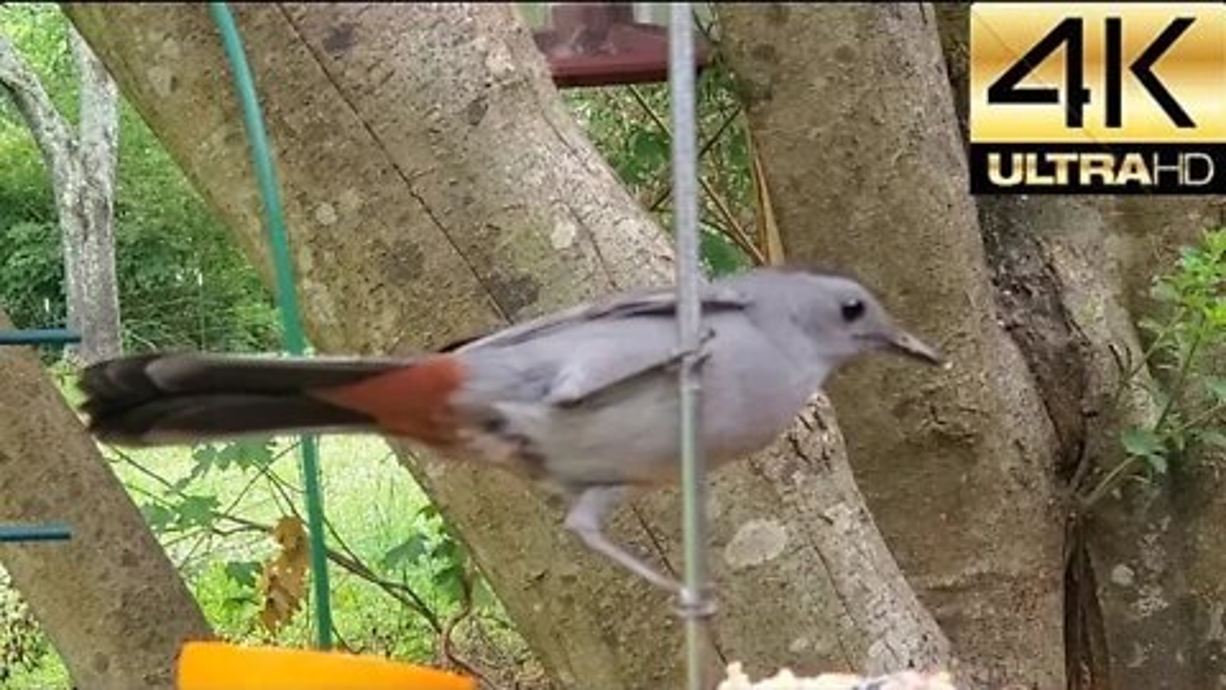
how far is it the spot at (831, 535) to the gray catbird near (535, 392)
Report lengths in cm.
Roughly 26.2 centimetres.
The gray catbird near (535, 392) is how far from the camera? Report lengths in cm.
Roughly 77.8 centimetres.
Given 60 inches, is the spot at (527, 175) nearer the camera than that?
Yes.
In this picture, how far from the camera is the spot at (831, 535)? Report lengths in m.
Roughly 1.017 metres.
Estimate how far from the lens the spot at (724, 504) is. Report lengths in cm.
Roughly 100.8 centimetres.
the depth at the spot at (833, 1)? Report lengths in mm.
Roughly 952 millimetres.
